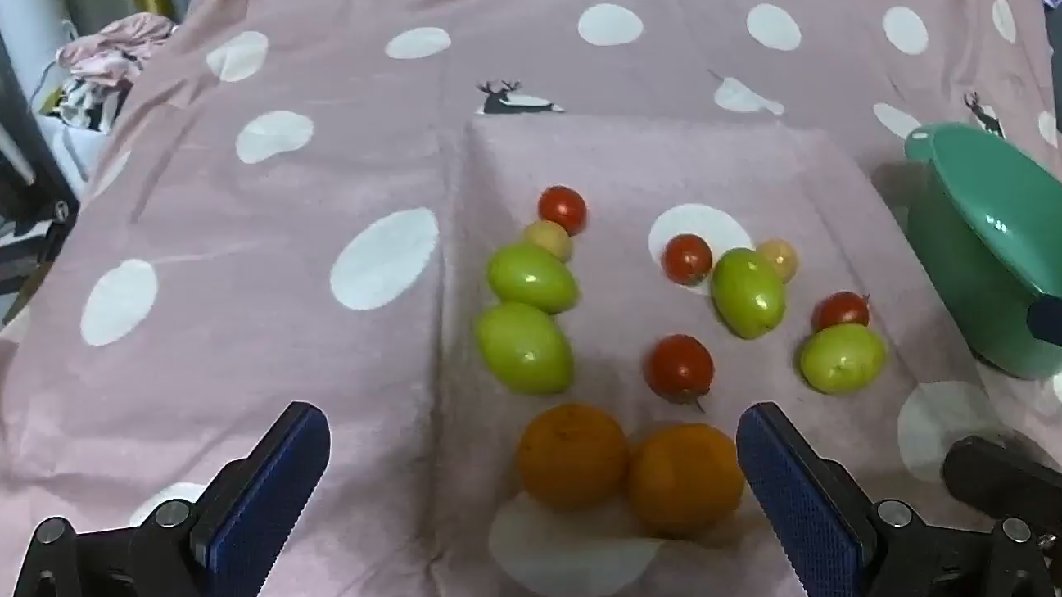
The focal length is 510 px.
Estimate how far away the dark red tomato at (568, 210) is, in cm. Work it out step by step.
Physical span ≈ 3.0 cm
Edge pixels: (541, 195), (585, 220)
Span in the image = sqrt((585 - 541)^2 + (220 - 195)^2) = 51 px
Distance from the camera = focal length * physical span / span in the image = 510 * 3.0 / 51 = 30.0 cm
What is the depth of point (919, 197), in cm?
25.9
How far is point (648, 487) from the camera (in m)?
0.17
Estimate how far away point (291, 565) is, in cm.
15.8
